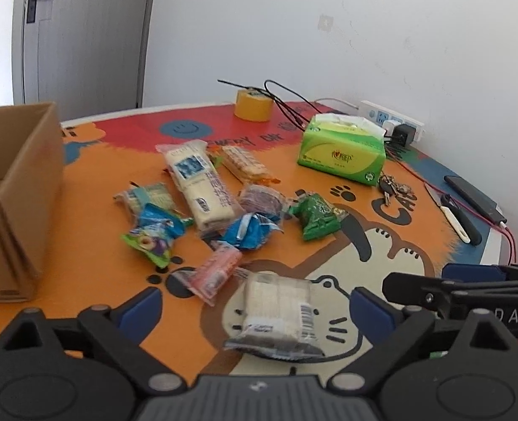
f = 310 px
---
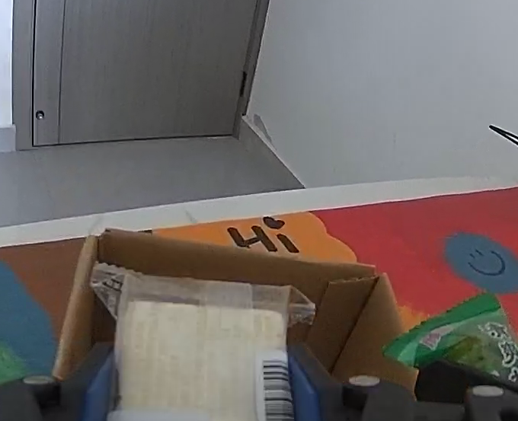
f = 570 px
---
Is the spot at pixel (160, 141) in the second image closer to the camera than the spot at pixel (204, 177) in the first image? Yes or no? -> No.
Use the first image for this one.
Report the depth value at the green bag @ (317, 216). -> 332 mm.
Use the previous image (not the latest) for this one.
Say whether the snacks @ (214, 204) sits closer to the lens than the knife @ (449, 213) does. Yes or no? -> Yes.
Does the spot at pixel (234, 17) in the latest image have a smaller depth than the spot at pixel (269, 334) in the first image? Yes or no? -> No.
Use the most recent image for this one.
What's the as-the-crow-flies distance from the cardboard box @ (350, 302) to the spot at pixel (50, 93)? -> 1733 mm.
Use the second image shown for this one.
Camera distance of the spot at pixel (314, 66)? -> 1744 mm.
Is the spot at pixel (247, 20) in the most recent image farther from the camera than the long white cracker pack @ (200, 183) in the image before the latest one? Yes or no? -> Yes.
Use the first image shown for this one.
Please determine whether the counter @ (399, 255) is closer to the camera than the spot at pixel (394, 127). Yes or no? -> Yes.
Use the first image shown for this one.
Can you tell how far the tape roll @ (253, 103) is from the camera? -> 619 mm.
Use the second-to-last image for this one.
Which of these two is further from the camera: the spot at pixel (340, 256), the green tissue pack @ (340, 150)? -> The green tissue pack @ (340, 150).
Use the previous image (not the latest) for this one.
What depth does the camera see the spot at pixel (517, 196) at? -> 589 mm.
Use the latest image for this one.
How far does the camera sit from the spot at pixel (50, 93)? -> 1803 mm.
